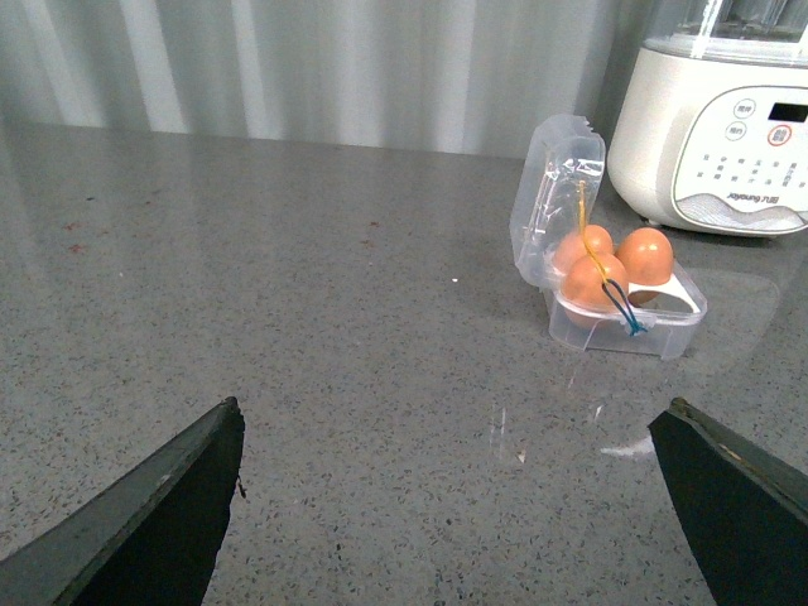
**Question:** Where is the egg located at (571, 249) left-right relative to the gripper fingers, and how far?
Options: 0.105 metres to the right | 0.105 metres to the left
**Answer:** 0.105 metres to the right

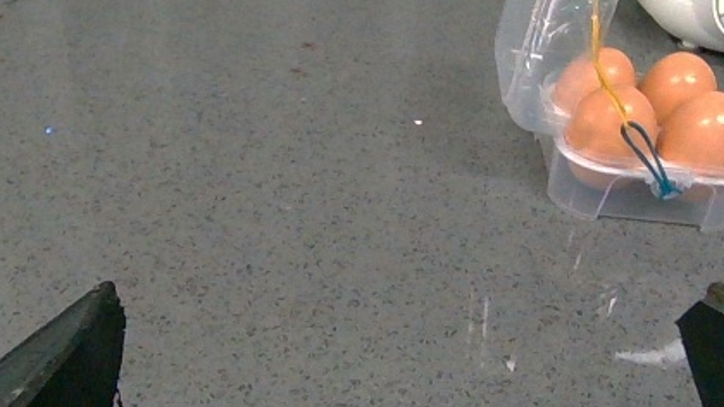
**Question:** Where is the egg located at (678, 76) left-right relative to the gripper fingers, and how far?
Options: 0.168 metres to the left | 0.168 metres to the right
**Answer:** 0.168 metres to the right

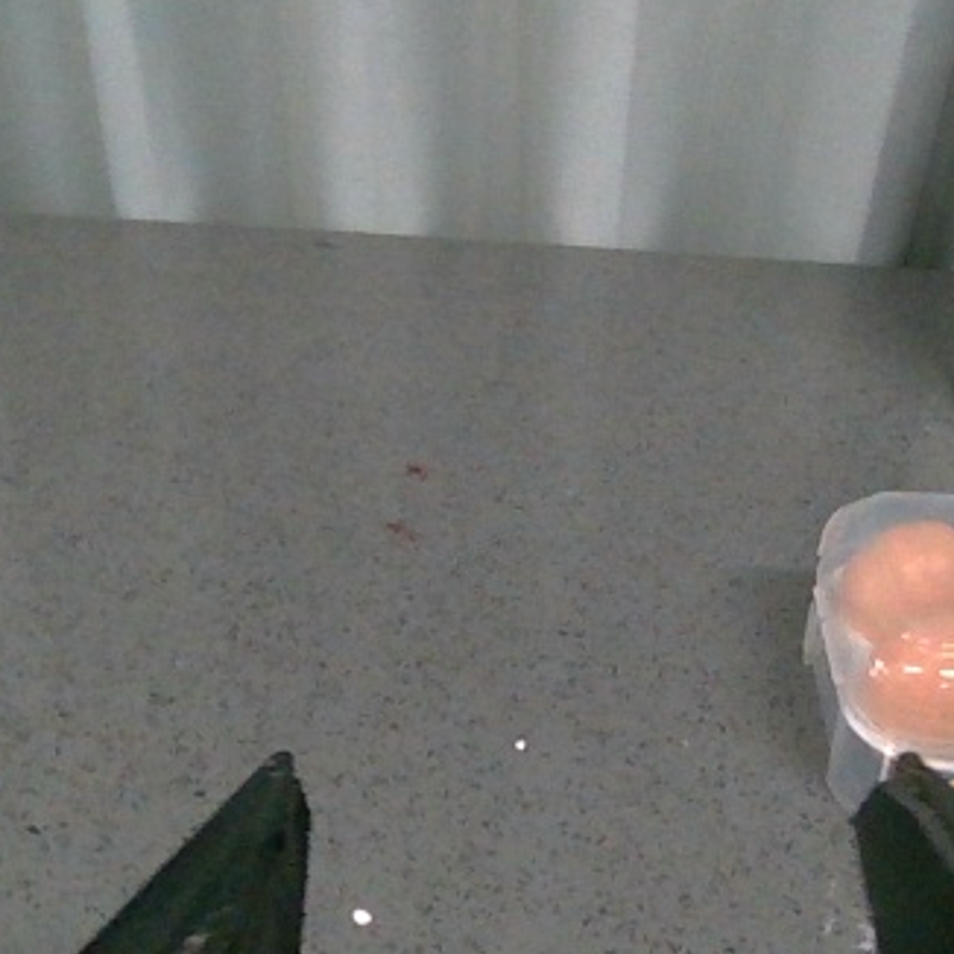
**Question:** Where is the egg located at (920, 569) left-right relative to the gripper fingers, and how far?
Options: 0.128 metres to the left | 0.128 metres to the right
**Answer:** 0.128 metres to the right

